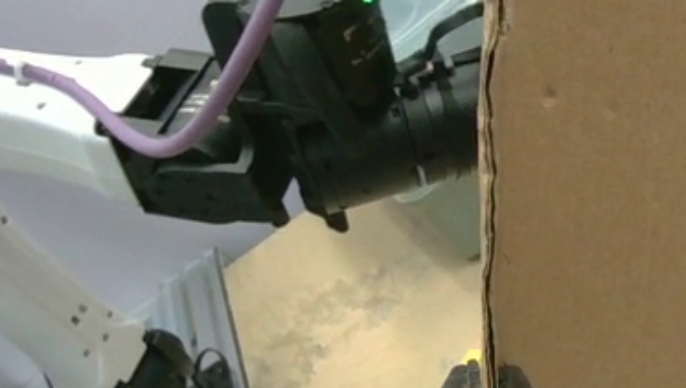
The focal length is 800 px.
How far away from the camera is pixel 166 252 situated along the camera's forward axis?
0.998 meters

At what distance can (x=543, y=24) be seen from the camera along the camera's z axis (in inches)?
5.44

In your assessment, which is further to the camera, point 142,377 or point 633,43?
point 142,377

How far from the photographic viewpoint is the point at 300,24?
12.52 inches

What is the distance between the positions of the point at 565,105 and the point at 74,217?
87.2 centimetres

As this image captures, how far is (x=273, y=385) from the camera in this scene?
0.787m

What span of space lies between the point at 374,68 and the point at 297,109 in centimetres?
3.8

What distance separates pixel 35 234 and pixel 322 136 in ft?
2.182

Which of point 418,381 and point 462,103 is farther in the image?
point 418,381

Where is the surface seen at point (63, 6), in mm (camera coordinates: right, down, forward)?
(-262, -180, 832)

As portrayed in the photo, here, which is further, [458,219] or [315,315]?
[315,315]

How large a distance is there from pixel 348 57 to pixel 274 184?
0.086m

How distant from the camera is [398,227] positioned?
846 millimetres

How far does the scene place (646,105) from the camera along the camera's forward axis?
14.5 centimetres

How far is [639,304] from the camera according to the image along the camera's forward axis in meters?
0.150

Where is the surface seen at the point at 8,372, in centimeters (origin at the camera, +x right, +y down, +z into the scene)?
(-38.1, 20.8, 101.5)

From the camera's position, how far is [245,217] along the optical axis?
0.399 metres

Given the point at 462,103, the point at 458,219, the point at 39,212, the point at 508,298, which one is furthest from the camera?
the point at 39,212

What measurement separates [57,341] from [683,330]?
1.780 feet

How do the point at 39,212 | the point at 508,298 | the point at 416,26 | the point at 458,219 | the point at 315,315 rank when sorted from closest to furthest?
1. the point at 508,298
2. the point at 416,26
3. the point at 458,219
4. the point at 315,315
5. the point at 39,212

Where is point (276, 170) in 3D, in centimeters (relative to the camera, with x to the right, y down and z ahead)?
(-2.9, -1.1, 38.8)

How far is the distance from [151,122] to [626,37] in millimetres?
288

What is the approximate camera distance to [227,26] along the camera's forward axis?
0.336 m
